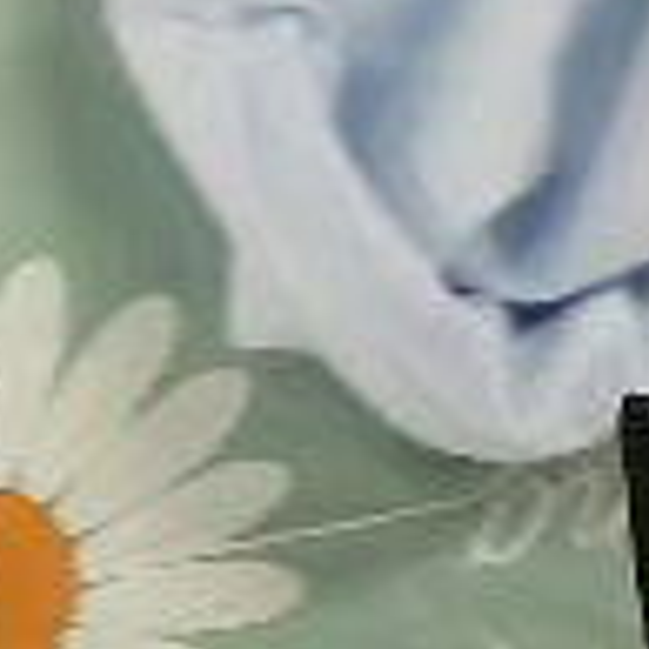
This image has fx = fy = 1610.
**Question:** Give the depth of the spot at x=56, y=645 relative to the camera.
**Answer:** approximately 0.30 meters

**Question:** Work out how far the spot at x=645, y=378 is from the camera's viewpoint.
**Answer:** approximately 0.32 meters

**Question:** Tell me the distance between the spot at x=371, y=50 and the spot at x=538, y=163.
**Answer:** approximately 0.04 meters

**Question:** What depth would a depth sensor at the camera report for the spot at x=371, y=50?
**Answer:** approximately 0.30 meters

